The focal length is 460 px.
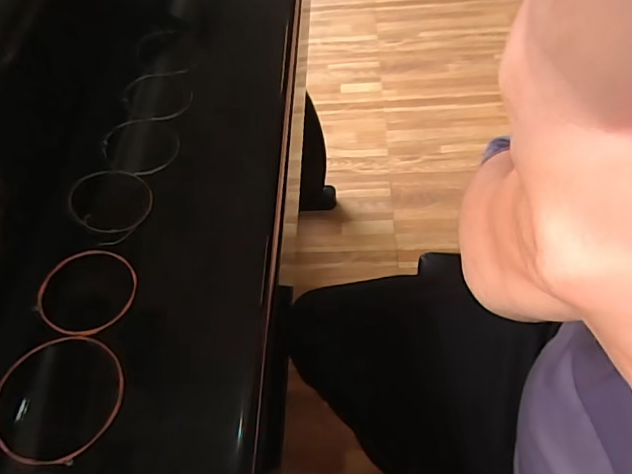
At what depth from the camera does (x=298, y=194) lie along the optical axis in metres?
1.361

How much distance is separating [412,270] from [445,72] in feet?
2.685

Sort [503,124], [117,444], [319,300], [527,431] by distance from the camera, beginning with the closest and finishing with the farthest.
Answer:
[527,431], [319,300], [117,444], [503,124]

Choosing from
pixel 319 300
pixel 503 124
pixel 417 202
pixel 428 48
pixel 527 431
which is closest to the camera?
pixel 527 431

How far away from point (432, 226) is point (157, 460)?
2.945 ft

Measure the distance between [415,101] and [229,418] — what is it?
1.153 meters

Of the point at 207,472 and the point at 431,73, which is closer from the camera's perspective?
the point at 207,472

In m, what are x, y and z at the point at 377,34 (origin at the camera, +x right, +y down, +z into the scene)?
(0.239, -0.782, 1.779)

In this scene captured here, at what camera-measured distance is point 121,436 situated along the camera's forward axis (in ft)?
3.299

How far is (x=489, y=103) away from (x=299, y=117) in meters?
0.647

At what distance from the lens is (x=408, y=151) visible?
1450 millimetres

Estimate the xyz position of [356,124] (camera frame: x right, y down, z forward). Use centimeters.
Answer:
(13.3, -37.2, 152.6)

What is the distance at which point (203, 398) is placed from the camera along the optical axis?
1.061 metres

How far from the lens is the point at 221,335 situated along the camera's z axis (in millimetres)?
1083

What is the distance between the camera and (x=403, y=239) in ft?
4.169

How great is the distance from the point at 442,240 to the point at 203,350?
26.89 inches

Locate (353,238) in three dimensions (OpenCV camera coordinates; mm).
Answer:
(104, 2, 1276)

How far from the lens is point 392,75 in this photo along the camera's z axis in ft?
5.397

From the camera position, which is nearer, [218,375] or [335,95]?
[218,375]

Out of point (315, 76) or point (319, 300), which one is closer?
point (319, 300)

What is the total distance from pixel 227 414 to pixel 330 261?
1.510 feet

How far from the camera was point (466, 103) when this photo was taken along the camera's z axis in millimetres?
1558

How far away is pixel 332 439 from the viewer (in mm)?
1013
